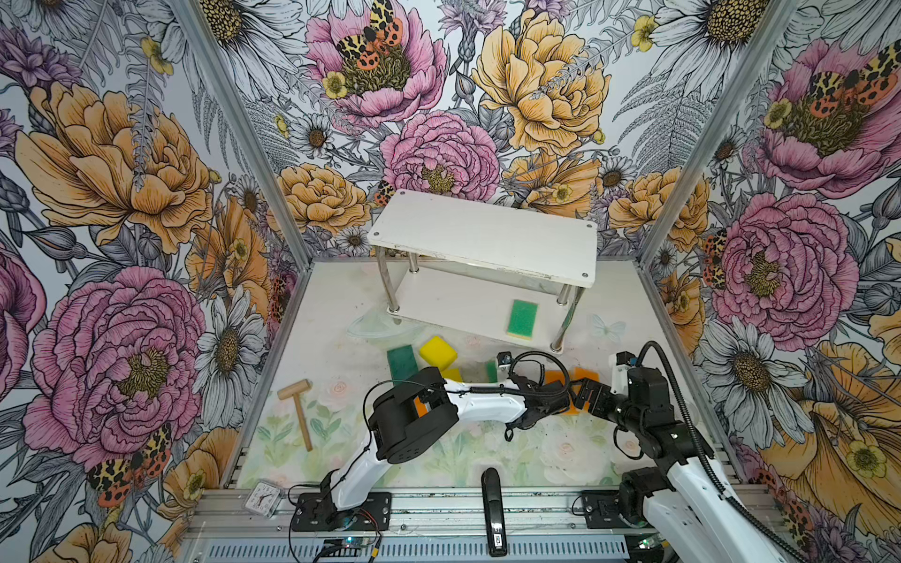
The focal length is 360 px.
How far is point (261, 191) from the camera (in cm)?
102.5
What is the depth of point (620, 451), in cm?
68.7
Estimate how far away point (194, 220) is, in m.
0.763
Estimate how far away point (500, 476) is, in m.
0.794
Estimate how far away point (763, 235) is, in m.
0.798
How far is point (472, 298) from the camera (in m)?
1.057
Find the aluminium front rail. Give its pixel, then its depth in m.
(327, 528), 0.663 m
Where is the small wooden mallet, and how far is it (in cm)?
(286, 391), 91.4 cm
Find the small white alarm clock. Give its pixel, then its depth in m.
(264, 498), 0.754 m
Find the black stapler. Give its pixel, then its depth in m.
(491, 479), 0.764 m
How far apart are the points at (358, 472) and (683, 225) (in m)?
1.104
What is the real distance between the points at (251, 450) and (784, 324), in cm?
121.5
